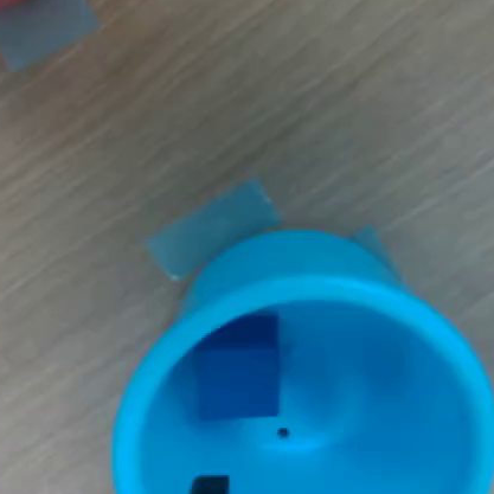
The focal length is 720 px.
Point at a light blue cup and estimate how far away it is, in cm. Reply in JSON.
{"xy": [387, 415], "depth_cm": 24.9}
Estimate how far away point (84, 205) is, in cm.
24.0
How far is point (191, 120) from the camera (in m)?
0.233
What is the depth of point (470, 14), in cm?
22.8
